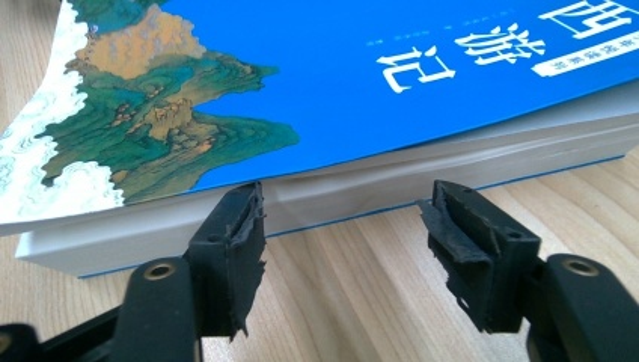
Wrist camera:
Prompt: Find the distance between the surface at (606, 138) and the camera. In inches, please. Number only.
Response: 4.9

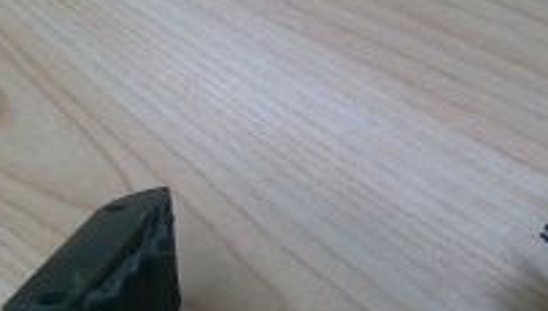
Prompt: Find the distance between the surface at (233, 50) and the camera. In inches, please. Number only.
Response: 5.5

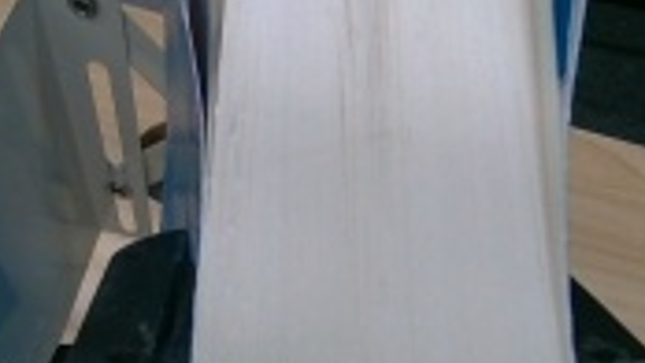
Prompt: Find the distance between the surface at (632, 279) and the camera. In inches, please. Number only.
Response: 14.4

